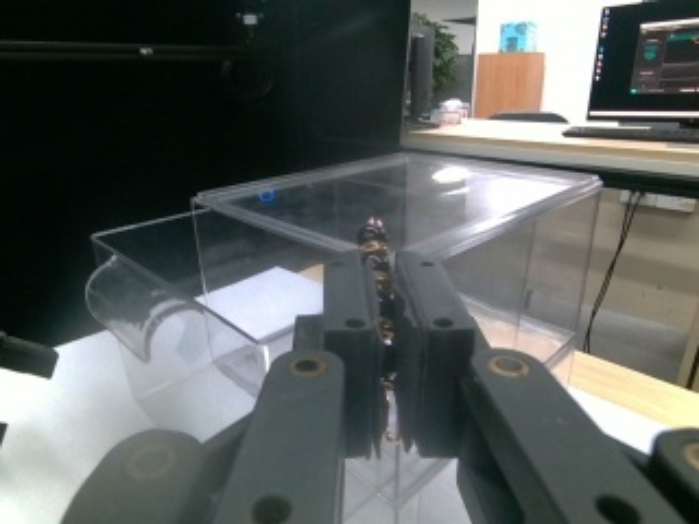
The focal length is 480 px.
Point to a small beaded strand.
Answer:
[376,263]

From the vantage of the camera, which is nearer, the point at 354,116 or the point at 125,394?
the point at 125,394

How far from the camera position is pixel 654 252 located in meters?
1.314

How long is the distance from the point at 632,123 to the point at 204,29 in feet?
4.675

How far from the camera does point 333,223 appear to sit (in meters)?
0.211

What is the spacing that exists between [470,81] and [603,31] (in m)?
3.070

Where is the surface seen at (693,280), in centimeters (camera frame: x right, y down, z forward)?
(90.9, 4.9, 127.4)

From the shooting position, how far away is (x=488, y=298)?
0.715 feet

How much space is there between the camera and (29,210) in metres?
1.164

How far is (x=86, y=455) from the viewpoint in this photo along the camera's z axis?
0.375 metres

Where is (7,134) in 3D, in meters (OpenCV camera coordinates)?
(-0.813, -0.304, 1.093)

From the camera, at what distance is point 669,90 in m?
1.511

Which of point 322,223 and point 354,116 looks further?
point 354,116

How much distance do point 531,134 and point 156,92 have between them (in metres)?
1.218

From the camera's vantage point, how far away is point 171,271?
0.259 meters

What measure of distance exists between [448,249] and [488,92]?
14.972ft

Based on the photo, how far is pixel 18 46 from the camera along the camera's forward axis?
1067 mm

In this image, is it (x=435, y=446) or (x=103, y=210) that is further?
(x=103, y=210)
